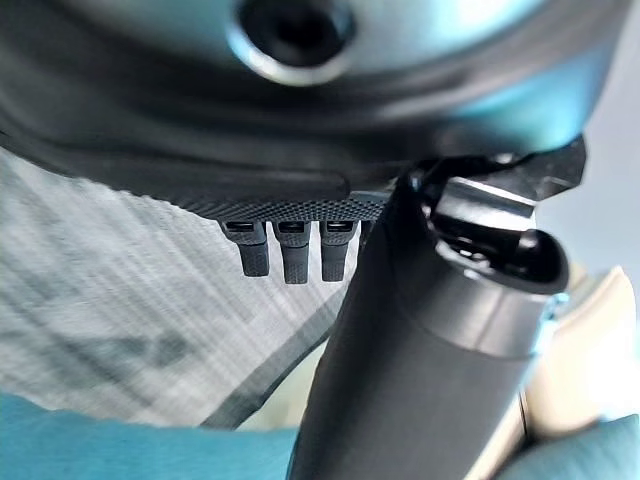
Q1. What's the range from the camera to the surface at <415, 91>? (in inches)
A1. 2 inches

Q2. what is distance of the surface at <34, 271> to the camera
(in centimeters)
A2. 52 centimeters

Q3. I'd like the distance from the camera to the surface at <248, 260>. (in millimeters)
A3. 182 millimeters

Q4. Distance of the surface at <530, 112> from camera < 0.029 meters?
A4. No

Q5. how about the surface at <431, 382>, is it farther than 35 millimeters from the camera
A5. Yes

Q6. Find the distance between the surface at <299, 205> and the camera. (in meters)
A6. 0.09 meters

